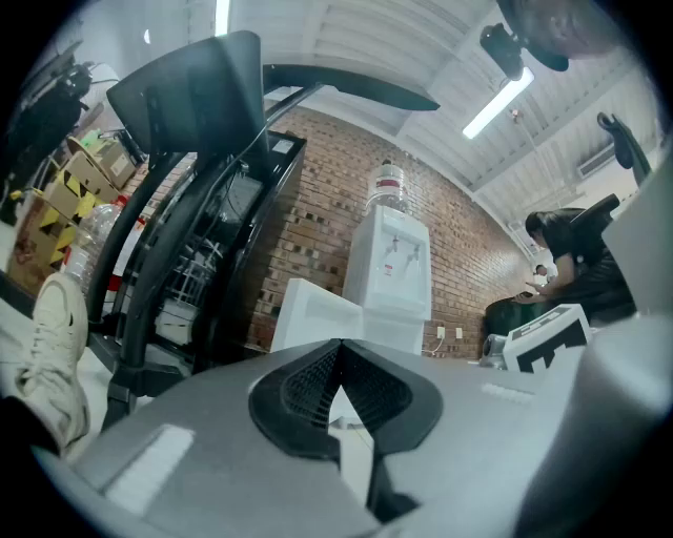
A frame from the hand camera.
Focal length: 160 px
Prompt: Measure the dispenser located at x=394, y=268 to the spot at pixel x=361, y=395, straight line. Reply in plain English.
Response: The spot at pixel x=361, y=395 lies at a distance from the dispenser located at x=394, y=268 of about 56.8 cm.

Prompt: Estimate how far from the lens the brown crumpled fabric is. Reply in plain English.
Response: I don't see any brown crumpled fabric in this image.

Prompt: If I drew a straight line from the spot at pixel x=416, y=313 to the spot at pixel x=393, y=296, how long would it be? Reply in plain English.
Response: The real-world distance between the spot at pixel x=416, y=313 and the spot at pixel x=393, y=296 is approximately 12.7 cm.

